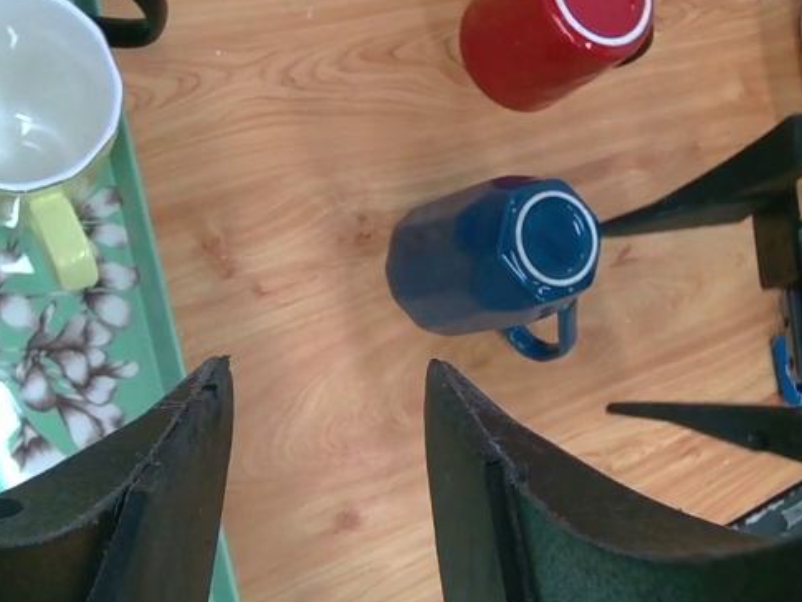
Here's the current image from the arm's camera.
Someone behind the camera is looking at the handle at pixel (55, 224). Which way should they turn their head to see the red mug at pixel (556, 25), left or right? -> Right.
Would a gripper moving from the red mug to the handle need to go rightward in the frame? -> No.
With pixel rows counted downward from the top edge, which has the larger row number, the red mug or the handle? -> The handle.
